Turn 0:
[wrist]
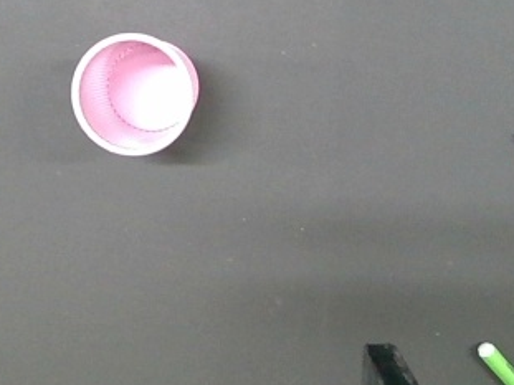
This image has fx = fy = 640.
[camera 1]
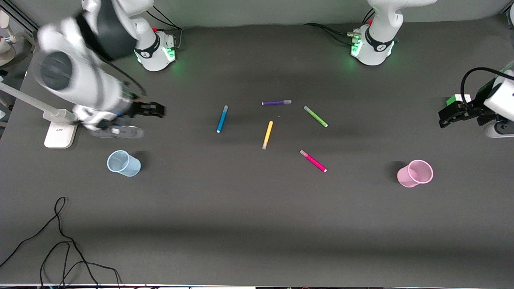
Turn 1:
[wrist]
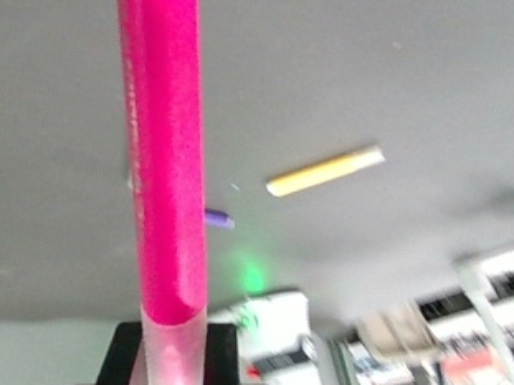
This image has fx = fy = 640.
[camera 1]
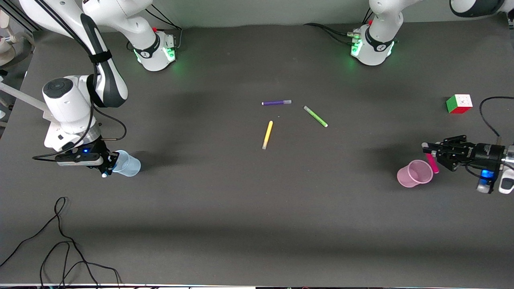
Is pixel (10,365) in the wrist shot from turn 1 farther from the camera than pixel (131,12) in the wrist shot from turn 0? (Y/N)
Y
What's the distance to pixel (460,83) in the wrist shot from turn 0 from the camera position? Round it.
around 22 inches
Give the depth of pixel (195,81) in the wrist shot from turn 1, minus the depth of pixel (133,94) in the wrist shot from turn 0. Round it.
-17 inches
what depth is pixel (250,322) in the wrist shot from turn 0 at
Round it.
around 24 inches
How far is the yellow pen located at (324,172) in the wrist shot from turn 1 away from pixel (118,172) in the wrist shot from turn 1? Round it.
around 9 inches
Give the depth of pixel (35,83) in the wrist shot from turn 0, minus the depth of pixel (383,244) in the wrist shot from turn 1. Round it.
-21 inches
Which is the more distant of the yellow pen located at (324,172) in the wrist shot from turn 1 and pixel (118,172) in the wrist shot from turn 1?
the yellow pen located at (324,172) in the wrist shot from turn 1
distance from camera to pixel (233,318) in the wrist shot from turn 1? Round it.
around 49 inches
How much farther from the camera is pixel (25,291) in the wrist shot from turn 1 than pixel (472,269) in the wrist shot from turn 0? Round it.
11 inches
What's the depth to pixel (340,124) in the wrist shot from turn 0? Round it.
around 22 inches
